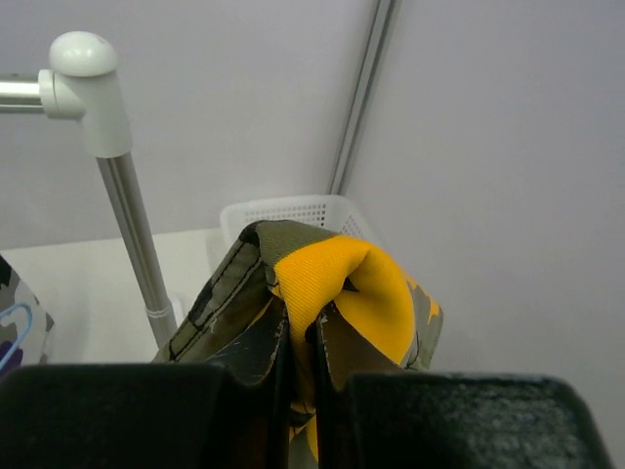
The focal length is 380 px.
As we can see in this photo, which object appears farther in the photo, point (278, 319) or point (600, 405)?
point (600, 405)

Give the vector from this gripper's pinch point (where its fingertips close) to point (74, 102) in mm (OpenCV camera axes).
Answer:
(-118, -89, 44)

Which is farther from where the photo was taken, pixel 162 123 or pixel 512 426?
pixel 162 123

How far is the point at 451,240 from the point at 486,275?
71 mm

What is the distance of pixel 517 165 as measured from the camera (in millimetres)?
421

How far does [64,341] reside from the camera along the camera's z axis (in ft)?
1.88

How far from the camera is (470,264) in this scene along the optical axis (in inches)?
19.73

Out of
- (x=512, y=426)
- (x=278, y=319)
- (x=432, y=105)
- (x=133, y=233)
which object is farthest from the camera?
(x=432, y=105)

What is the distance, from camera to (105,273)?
67.2 centimetres

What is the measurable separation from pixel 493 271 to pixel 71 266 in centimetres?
67.8

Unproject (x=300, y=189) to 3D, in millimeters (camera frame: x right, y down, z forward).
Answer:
(-25, -101, 794)

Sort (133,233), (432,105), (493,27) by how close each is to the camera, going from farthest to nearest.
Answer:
(432,105)
(493,27)
(133,233)

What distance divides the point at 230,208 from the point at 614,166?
54.5 cm

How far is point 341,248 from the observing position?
0.370 feet

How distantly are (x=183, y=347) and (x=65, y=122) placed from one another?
0.55 metres

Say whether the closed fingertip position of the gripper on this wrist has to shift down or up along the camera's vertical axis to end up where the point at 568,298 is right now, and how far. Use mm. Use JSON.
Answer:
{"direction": "down", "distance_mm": 41}

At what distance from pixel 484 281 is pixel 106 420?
51.0 centimetres

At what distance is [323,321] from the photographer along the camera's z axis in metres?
0.10

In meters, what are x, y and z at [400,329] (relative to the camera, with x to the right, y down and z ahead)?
(0.032, 0.033, 0.137)

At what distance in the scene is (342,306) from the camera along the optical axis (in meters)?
0.13

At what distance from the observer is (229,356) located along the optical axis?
79mm

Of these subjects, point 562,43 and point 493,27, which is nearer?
point 562,43

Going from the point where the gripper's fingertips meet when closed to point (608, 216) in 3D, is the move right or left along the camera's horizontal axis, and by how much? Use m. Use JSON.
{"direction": "right", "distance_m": 0.270}

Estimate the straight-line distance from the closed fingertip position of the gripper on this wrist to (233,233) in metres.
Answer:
0.55

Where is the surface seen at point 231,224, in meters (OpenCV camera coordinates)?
(-0.143, -0.024, 0.682)

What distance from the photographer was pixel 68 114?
197 mm

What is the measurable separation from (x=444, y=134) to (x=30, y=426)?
0.55 m
